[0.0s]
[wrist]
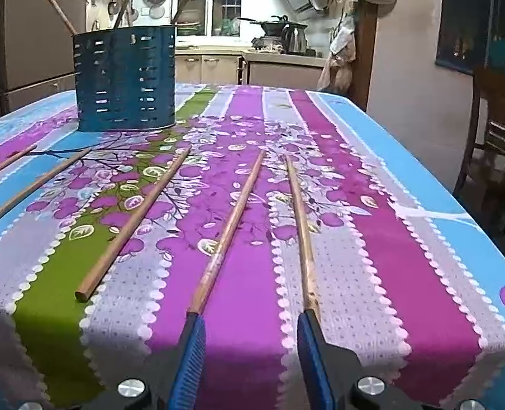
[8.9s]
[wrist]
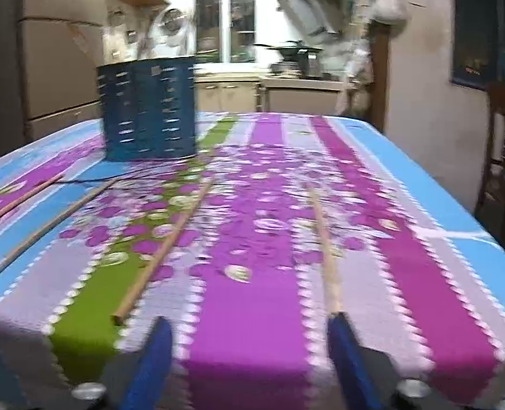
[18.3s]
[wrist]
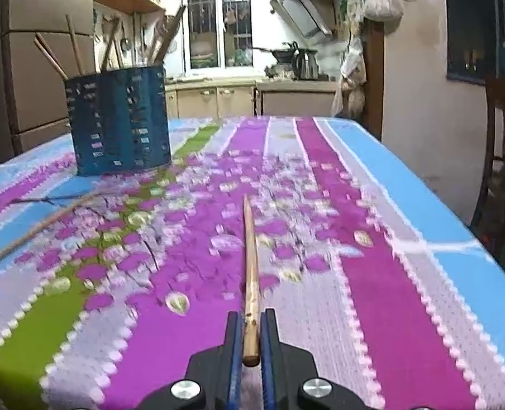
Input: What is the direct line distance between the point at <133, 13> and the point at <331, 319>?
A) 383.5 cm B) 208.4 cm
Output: A)
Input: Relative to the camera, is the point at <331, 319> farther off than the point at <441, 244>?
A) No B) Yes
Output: A)
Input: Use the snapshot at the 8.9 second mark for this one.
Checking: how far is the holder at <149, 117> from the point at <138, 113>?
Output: 1.8 cm
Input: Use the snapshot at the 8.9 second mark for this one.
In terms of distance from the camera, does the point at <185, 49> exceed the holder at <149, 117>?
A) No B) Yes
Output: B)
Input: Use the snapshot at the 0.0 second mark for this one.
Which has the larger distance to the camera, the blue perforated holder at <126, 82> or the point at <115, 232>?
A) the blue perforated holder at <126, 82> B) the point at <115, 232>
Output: A)
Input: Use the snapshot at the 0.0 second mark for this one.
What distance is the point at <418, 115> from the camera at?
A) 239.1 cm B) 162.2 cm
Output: B)
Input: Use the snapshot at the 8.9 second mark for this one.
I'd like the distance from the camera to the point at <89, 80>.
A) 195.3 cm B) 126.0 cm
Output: B)
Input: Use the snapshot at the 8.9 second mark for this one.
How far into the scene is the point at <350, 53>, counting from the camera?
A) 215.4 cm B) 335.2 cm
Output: A)
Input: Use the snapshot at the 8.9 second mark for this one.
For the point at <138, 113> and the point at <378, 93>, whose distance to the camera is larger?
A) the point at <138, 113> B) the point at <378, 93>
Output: B)
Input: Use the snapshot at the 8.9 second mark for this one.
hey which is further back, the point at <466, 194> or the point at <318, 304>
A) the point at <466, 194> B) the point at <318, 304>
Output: A)
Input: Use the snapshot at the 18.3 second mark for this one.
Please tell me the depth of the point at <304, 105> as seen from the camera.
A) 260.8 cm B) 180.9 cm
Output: B)
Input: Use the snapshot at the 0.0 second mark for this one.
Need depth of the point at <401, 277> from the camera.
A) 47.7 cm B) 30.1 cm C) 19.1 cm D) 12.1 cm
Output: C)
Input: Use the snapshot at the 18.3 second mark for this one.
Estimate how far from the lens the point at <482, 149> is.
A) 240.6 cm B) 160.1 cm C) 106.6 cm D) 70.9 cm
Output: B)
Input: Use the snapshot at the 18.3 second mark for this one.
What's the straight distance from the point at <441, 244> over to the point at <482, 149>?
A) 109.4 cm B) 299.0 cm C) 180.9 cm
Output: C)
